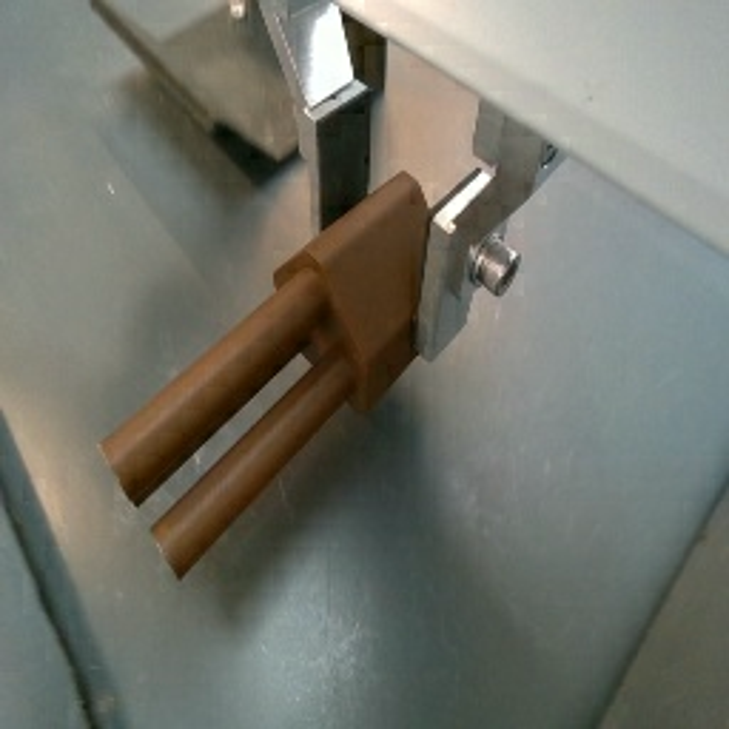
1. hey which is further back, the point at <189, 81> or the point at <24, 252>
point at <189, 81>
2. Using depth, how far is the point at <24, 252> from the point at <32, 214> (m)?
0.019
3. What depth would a depth sensor at the camera report for the point at <476, 203> (m)?
0.112
4. The point at <32, 214> — depth (m)?
0.220
5. Let me know the depth of the point at <622, 693>. In m, please.
0.120
